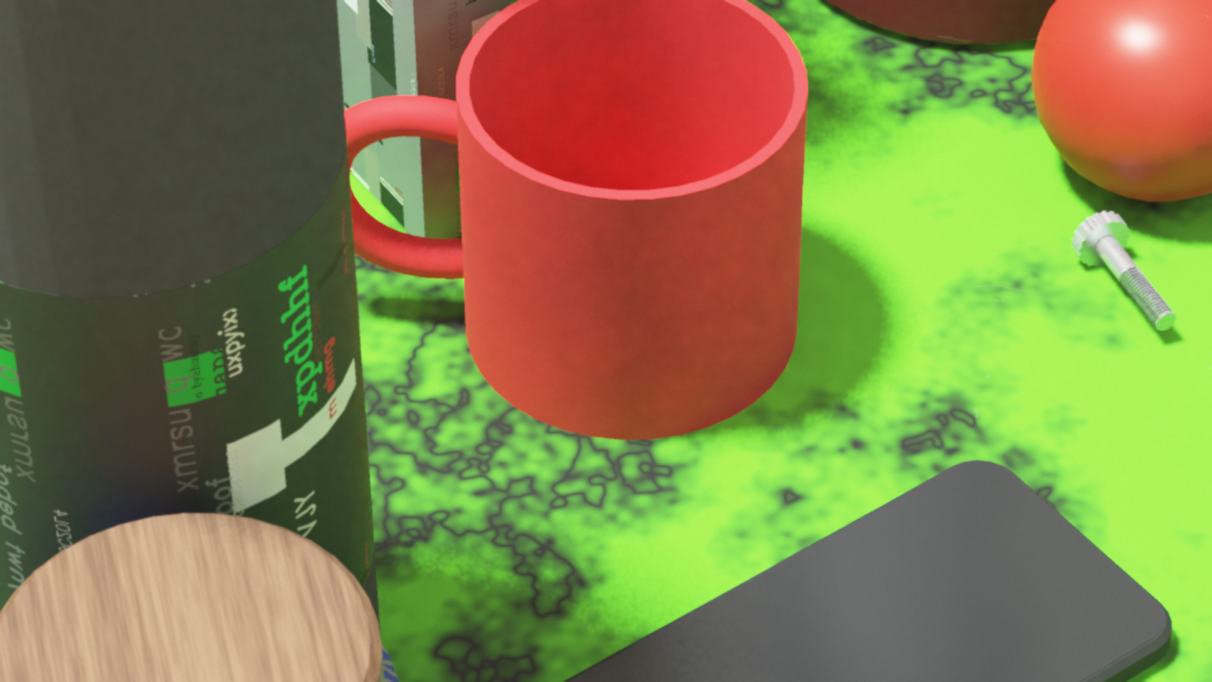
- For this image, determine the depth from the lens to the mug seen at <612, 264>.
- 84.0 cm
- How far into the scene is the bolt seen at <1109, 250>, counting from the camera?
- 91.2 cm
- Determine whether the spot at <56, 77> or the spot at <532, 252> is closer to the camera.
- the spot at <56, 77>
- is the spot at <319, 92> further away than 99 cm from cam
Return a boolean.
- false
